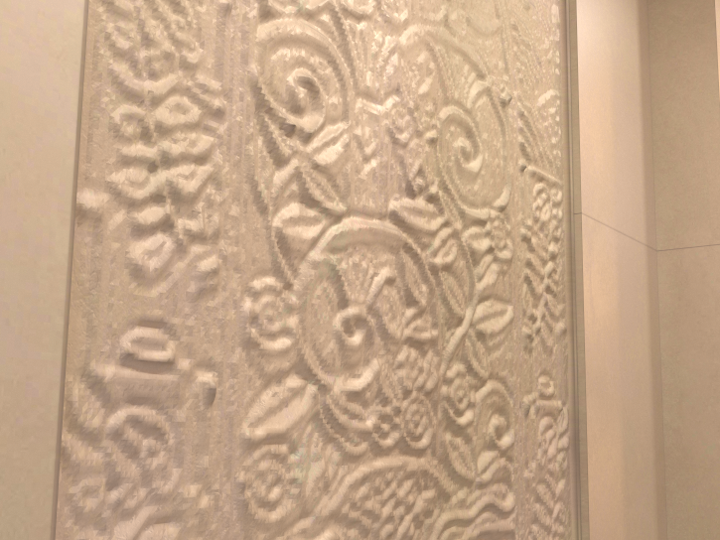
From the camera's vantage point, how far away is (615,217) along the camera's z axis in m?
1.75

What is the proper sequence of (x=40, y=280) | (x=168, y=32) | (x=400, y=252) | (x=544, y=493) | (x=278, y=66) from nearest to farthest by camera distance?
(x=40, y=280) < (x=168, y=32) < (x=278, y=66) < (x=400, y=252) < (x=544, y=493)

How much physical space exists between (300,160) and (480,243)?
420 mm

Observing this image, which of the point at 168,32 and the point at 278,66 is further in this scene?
the point at 278,66

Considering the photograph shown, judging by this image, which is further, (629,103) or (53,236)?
(629,103)

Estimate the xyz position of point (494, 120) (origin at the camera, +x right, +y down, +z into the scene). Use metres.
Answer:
(0.22, -0.24, 1.42)

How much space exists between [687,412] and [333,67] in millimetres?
1194

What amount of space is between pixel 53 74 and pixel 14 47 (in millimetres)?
37

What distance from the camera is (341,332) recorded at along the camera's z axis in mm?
1045

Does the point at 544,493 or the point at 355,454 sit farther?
the point at 544,493

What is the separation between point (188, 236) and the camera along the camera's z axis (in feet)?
2.84

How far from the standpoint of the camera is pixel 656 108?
1996 mm

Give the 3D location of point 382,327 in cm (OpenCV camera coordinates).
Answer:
(3, 7, 112)

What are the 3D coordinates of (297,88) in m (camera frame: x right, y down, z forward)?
(-0.07, -0.21, 1.02)

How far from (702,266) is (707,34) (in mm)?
523

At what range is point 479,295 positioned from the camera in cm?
133

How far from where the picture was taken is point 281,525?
0.93 meters

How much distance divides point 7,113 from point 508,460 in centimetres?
94

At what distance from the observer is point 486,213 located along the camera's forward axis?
1.37 metres

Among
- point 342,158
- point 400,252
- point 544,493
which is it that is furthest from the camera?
point 544,493

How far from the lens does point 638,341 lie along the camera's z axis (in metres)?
1.80

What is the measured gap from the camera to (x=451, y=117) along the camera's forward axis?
4.28ft

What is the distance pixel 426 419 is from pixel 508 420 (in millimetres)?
236
